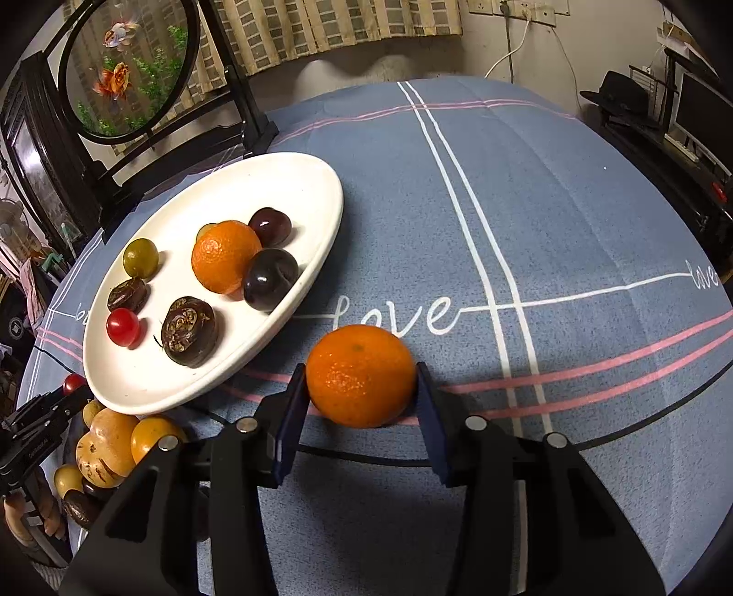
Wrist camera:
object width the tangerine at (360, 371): 4.3 centimetres
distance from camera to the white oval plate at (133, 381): 14.2 centimetres
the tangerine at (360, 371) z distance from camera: 9.9 centimetres
